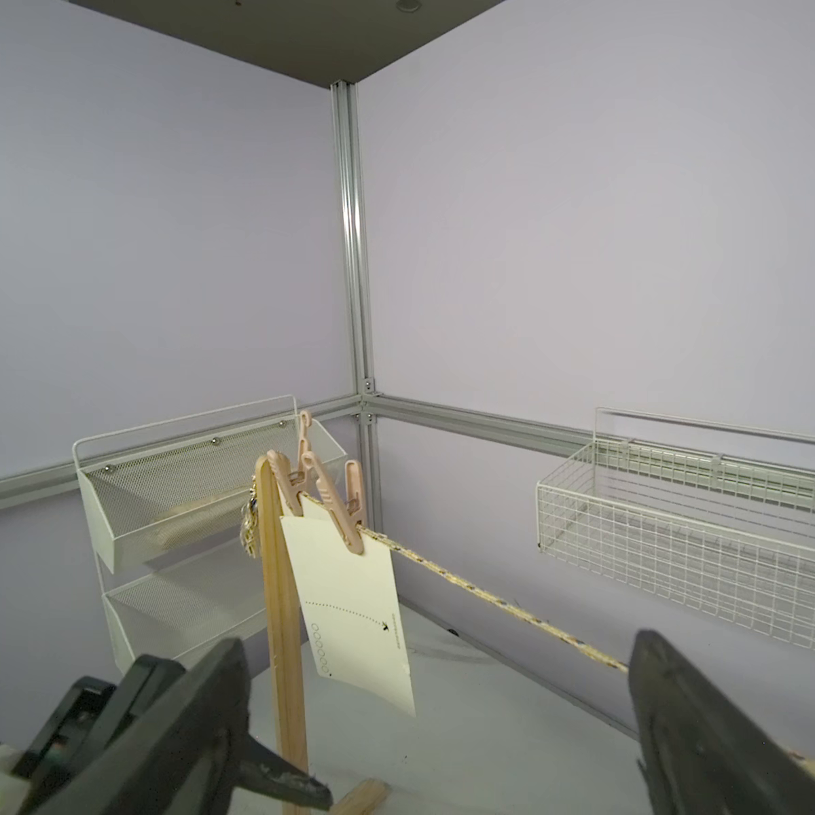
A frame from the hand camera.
1. Right or left: which way to slide the gripper toward the peach clothespin seen at (348,511)?
left
2. What's the depth of the wooden post seen at (280,581) in this frame? (in millimeters) Just the number.
427
3. Is the wooden post seen at (280,581) located on the left relative to the gripper in this image?
Yes.
4. Along the gripper's pointing direction, how far is the fingertip plane from the peach clothespin seen at (348,511)? (in millimeters) Just the number.
183
